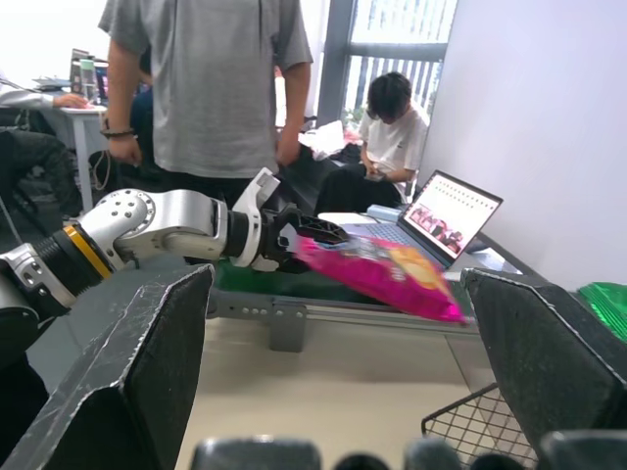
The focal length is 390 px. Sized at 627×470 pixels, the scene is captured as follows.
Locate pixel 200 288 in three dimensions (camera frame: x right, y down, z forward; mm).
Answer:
(-27, 13, 94)

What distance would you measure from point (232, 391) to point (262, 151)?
79.7 cm

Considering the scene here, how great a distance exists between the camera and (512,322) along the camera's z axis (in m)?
0.082

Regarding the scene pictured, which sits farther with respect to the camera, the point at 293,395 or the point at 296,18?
the point at 296,18

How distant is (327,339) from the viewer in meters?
0.490

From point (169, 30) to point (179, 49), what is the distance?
0.052m

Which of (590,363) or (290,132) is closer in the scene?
(590,363)

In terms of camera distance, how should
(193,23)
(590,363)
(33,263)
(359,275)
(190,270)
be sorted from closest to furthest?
(590,363) < (190,270) < (33,263) < (359,275) < (193,23)

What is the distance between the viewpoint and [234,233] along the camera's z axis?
1.239ft

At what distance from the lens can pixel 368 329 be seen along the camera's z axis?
1.706 feet

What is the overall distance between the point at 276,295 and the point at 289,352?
0.233ft

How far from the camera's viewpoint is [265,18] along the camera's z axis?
3.183ft

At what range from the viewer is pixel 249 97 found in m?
1.024

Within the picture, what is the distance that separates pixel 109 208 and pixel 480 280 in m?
0.329

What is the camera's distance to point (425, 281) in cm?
43.8

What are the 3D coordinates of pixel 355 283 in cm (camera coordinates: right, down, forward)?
(4.9, 5.2, 42.3)

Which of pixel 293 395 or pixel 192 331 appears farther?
pixel 293 395

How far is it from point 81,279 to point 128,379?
313 mm

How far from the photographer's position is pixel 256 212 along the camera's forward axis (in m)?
0.395

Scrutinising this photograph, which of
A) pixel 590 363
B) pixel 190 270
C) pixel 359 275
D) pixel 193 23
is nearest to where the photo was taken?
pixel 590 363

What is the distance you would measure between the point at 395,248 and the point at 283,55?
754mm

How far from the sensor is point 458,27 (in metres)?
1.195

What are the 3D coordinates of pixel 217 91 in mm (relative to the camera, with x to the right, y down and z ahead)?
(-241, -377, 999)
